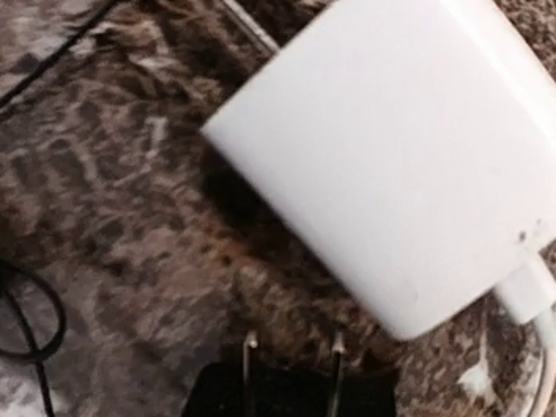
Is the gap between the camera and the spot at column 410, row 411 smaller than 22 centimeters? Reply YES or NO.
YES
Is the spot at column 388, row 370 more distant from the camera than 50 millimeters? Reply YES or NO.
YES
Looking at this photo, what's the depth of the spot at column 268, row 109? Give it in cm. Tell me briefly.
From the lens, the spot at column 268, row 109 is about 6.7 centimeters away.
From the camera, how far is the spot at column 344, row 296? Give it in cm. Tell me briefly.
Looking through the camera, the spot at column 344, row 296 is about 10.3 centimeters away.
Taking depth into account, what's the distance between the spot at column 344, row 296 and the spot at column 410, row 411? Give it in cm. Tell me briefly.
Straight-line distance, the spot at column 344, row 296 to the spot at column 410, row 411: 3.2 centimeters.
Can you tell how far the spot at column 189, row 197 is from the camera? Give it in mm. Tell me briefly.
Along the camera's viewing axis, the spot at column 189, row 197 is 100 millimeters out.
